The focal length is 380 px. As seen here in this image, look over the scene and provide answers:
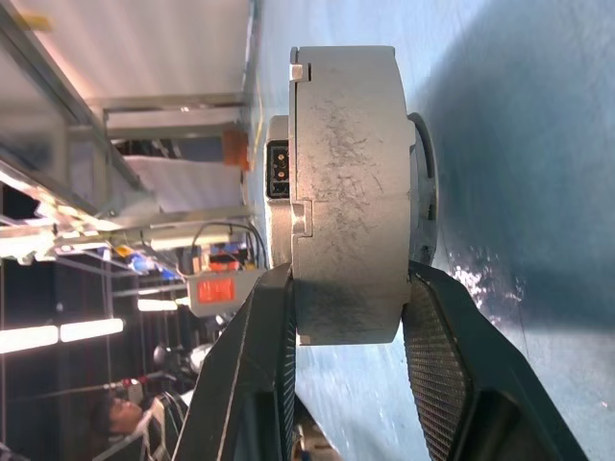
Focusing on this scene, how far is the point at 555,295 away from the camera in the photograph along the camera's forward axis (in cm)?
9.7

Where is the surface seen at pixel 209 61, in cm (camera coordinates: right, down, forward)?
(-21.2, -39.2, 87.0)

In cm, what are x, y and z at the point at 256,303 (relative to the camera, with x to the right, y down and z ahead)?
(-0.9, 1.4, 7.8)

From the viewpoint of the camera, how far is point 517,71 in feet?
0.343

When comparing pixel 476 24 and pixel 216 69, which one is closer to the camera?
pixel 476 24

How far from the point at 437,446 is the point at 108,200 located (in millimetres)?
951

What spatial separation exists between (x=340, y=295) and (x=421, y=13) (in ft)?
0.425

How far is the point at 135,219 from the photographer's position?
885 millimetres

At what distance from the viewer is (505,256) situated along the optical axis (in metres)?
0.113

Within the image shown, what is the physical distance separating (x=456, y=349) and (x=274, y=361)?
0.101ft

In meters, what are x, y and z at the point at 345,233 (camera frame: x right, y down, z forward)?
(0.009, 0.000, 0.083)

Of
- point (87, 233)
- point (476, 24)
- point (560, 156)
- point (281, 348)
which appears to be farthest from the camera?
point (87, 233)

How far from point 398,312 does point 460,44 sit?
0.098 metres

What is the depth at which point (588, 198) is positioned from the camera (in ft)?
0.286

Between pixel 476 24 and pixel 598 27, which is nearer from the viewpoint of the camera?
pixel 598 27

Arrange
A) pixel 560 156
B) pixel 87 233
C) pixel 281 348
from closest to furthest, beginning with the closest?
pixel 281 348
pixel 560 156
pixel 87 233

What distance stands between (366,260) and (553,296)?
5.4 cm

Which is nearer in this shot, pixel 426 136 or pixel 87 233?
pixel 426 136

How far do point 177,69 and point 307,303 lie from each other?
93.0 cm

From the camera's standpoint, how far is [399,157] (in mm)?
84

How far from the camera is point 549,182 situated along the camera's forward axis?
9.7 cm

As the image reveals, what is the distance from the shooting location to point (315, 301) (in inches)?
3.41

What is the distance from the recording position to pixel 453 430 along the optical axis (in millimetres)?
63
